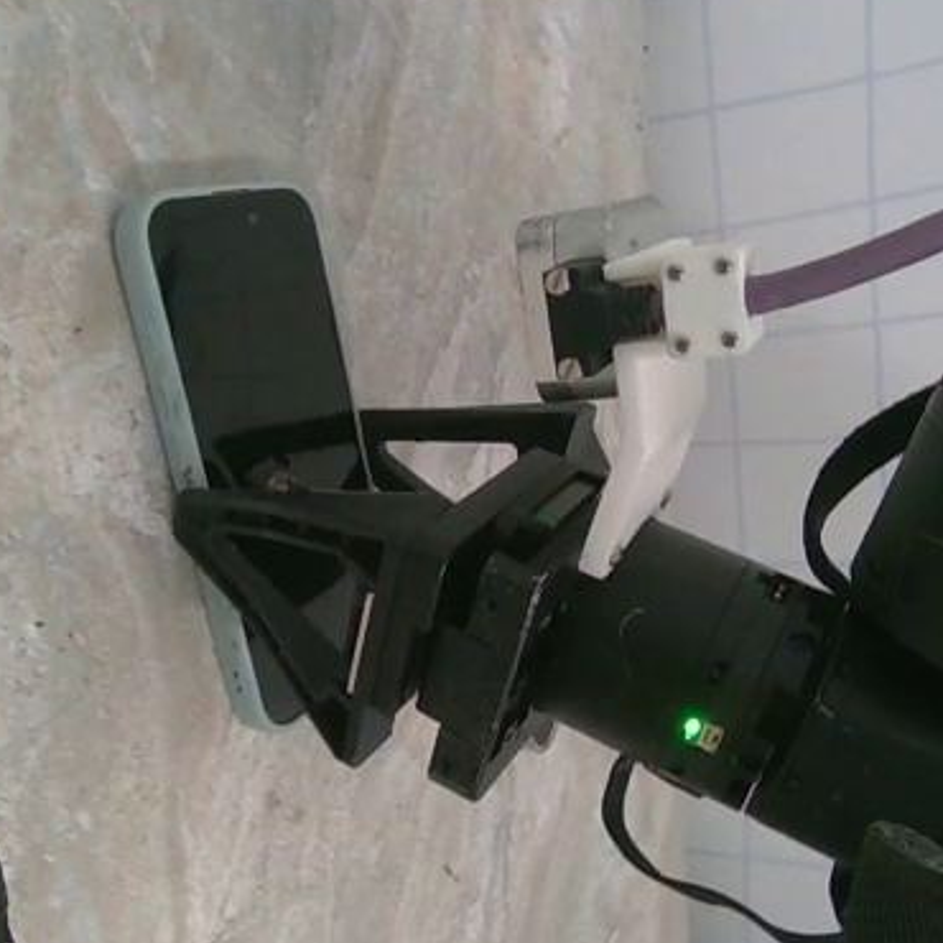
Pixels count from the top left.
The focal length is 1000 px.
Would sliding the white bracket seen at [702, 279] a little leftward in the image bring it nearer to the phone seen at [225, 279]?
Answer:
yes
On a round trip from its current spot to the white bracket seen at [702, 279] and back, does the gripper's return leg head left in the camera view?
Answer:
yes
